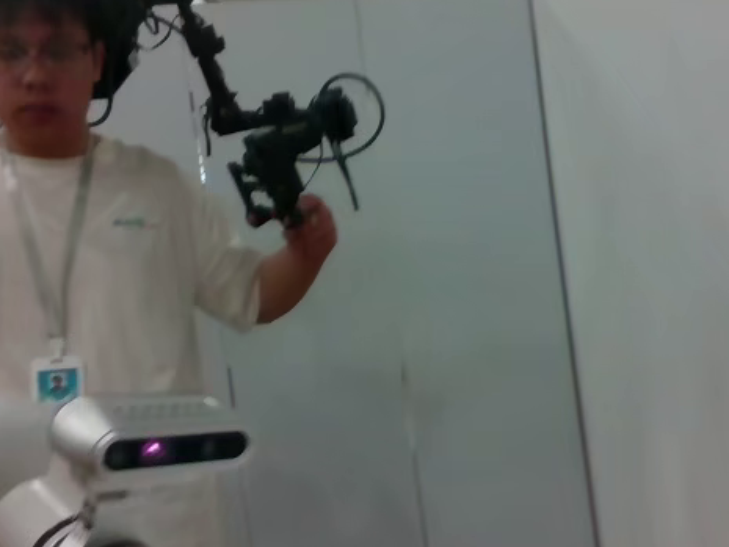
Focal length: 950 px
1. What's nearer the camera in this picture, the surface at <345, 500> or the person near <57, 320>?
the person near <57, 320>
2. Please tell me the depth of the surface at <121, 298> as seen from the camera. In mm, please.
approx. 1201 millimeters
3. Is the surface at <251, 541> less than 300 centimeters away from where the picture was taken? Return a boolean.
true
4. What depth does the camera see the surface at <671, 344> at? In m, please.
approx. 1.353 meters
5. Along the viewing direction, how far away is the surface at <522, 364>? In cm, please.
approx. 169.6 centimeters
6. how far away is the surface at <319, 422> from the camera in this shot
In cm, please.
approx. 168.6 centimeters
